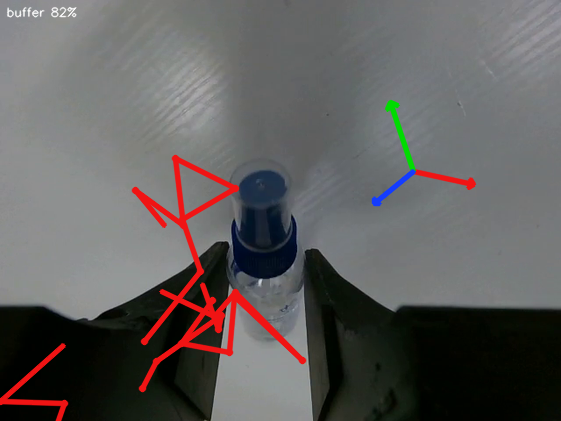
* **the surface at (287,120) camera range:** 148 mm
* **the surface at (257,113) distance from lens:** 147 mm
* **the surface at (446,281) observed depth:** 206 mm
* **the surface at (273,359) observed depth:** 251 mm
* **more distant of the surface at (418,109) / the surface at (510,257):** the surface at (510,257)
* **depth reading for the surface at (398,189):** 169 mm
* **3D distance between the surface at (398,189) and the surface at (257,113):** 77 mm
